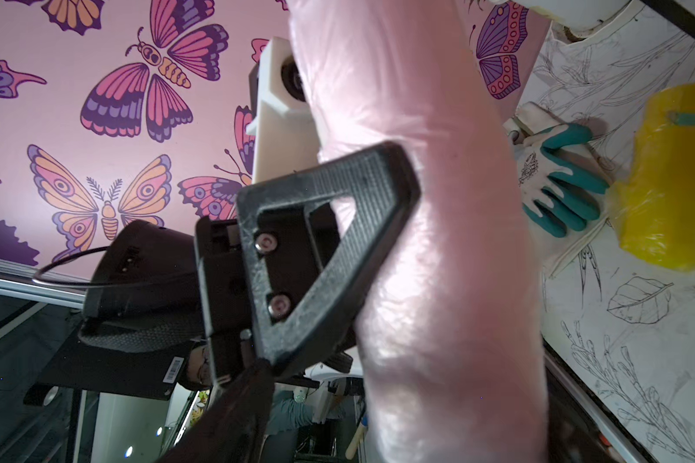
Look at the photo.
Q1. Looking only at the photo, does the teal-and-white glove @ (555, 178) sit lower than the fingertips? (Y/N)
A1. N.

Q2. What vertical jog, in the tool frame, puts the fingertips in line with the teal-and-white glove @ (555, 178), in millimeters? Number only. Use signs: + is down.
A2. 44

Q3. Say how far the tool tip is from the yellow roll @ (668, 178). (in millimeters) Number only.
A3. 275

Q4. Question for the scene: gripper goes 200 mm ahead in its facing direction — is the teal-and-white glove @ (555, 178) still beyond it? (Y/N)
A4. Y.

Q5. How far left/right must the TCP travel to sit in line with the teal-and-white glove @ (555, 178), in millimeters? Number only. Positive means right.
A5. 211

